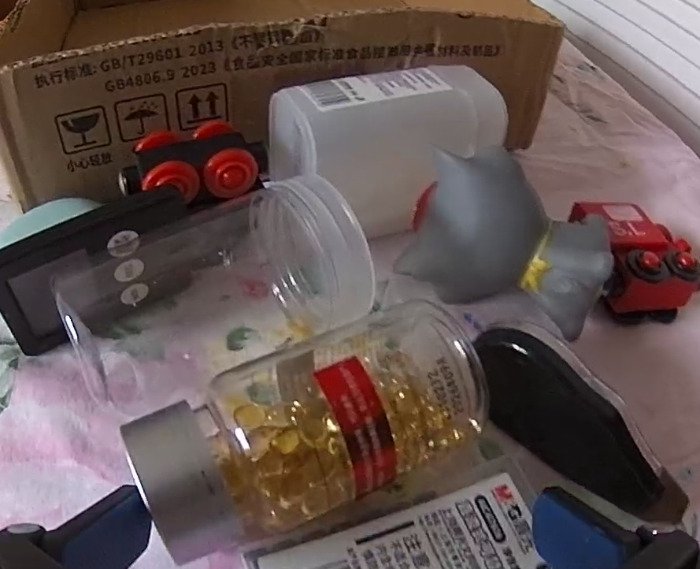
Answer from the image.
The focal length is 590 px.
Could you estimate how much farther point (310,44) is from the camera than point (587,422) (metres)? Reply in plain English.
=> From the viewpoint, point (310,44) is farther than point (587,422) by approximately 0.058 metres.
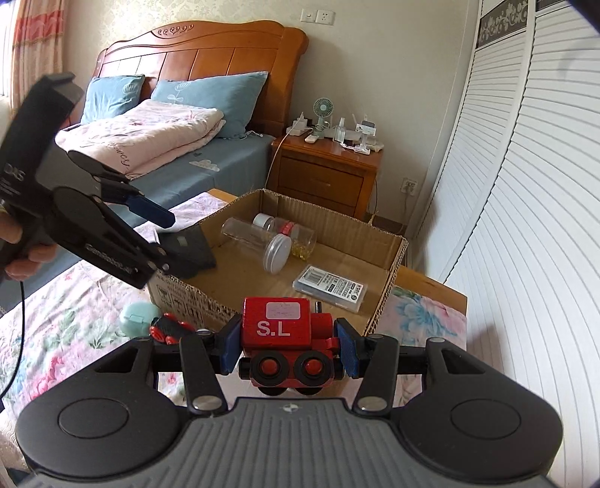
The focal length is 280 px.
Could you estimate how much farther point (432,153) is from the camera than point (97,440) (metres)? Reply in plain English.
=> From the viewpoint, point (432,153) is farther than point (97,440) by approximately 1.231 metres.
